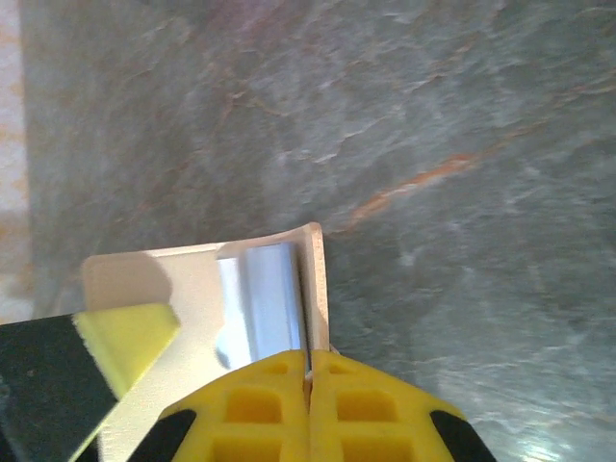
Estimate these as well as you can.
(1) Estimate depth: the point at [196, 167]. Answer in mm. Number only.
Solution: 230
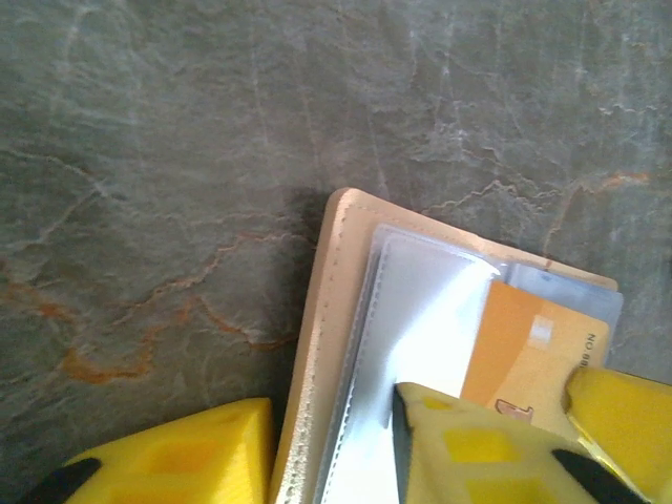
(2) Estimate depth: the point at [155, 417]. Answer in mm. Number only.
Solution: 77
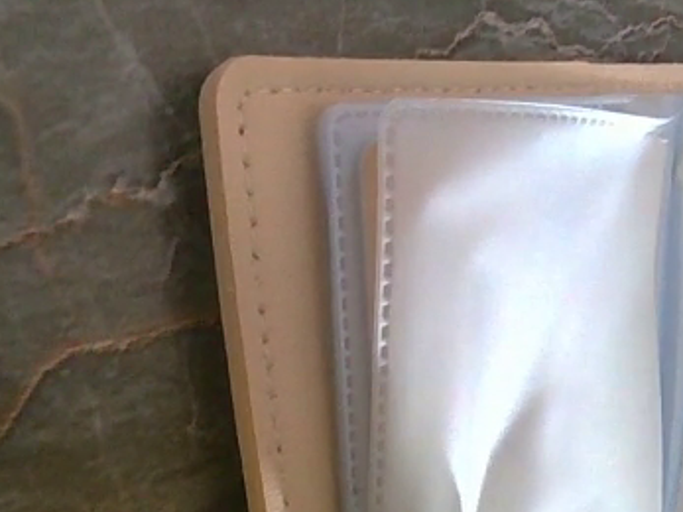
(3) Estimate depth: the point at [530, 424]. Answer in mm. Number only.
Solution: 102
